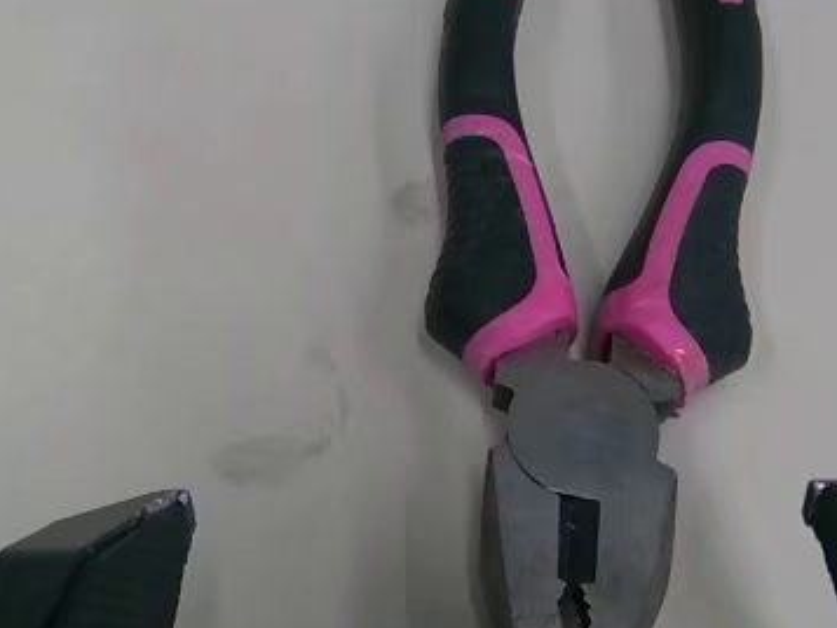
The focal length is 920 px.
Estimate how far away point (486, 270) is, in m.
0.142
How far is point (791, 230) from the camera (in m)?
0.155
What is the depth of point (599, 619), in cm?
12.2
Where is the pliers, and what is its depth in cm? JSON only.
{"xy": [580, 495], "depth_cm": 12.7}
